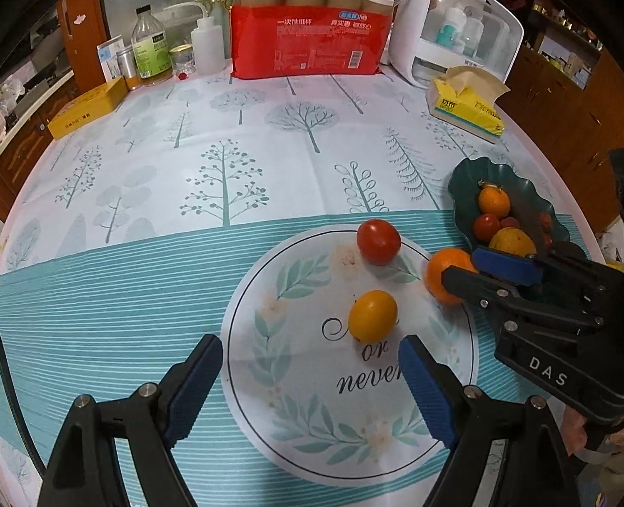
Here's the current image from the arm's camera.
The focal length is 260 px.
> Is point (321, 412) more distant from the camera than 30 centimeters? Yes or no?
No.
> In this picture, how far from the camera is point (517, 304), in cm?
9.2
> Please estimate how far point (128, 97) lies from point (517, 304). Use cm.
64.4
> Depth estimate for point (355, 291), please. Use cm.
18.7
